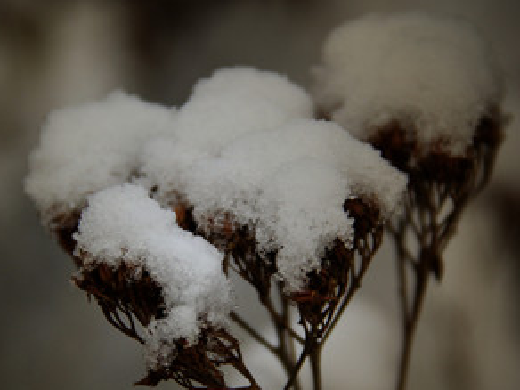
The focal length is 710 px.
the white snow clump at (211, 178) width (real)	2.4 in
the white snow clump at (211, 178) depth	4.3 in
